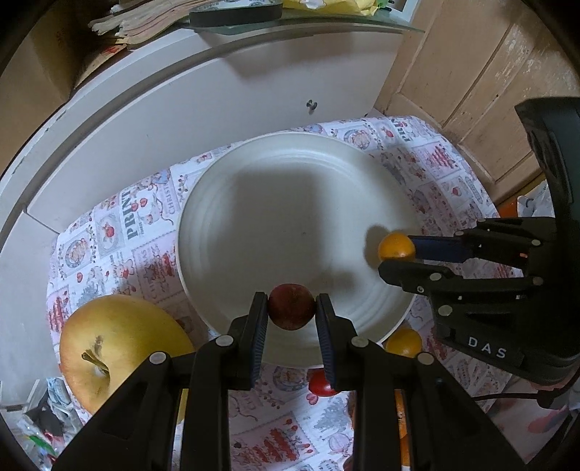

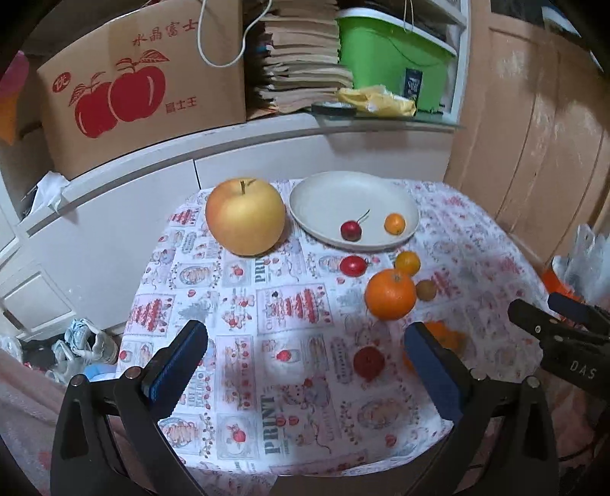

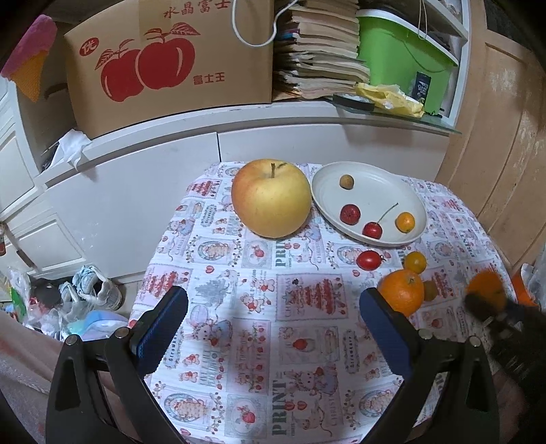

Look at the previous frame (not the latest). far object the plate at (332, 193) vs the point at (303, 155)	point at (303, 155)
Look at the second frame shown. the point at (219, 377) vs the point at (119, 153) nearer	point at (219, 377)
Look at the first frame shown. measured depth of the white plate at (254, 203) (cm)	18.0
